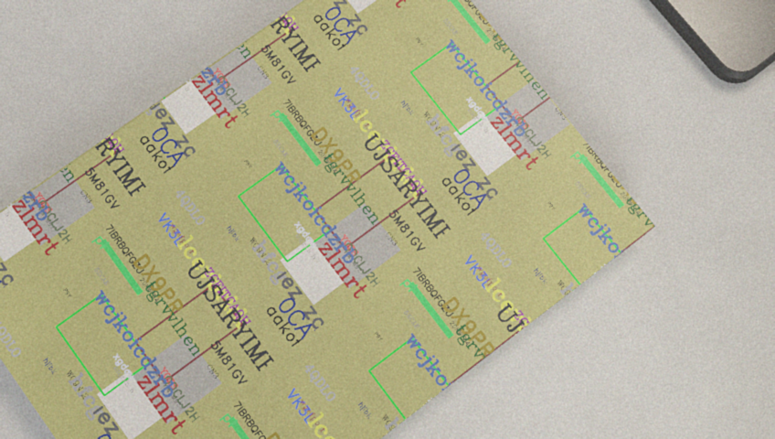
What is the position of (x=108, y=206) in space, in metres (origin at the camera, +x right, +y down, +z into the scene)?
(-0.089, -0.004, 0.369)

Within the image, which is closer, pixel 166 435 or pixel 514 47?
pixel 166 435

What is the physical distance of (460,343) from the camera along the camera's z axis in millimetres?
362

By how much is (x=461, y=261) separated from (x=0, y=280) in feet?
0.479

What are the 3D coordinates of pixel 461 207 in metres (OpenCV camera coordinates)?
(0.024, -0.004, 0.371)

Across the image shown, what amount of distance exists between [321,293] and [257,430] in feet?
0.153

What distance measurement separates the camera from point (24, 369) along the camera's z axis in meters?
0.358

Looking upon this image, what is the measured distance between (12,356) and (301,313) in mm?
90

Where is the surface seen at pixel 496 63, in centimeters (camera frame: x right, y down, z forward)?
(3.6, -5.2, 38.2)

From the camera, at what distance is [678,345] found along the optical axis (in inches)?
14.79

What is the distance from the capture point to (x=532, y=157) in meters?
0.375

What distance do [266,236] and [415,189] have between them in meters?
0.050

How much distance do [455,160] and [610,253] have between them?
5.8cm

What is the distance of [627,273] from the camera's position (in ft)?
1.248

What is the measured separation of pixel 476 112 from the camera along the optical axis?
0.378m

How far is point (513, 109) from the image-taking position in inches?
14.90

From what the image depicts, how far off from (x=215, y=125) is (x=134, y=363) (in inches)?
3.16

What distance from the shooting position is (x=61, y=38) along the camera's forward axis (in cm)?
39.4

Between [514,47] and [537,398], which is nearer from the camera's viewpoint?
[537,398]

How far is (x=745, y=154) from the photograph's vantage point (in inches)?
15.35
